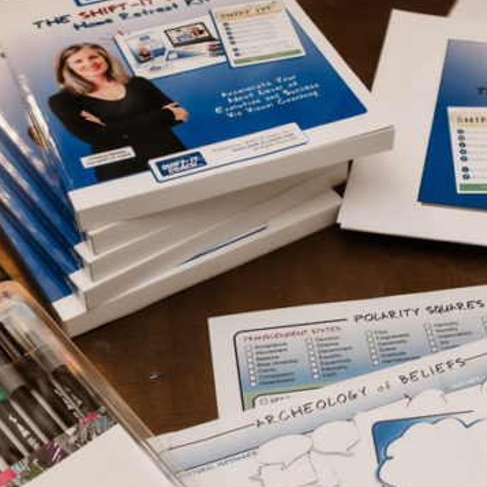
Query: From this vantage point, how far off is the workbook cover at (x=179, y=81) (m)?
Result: 0.733 m
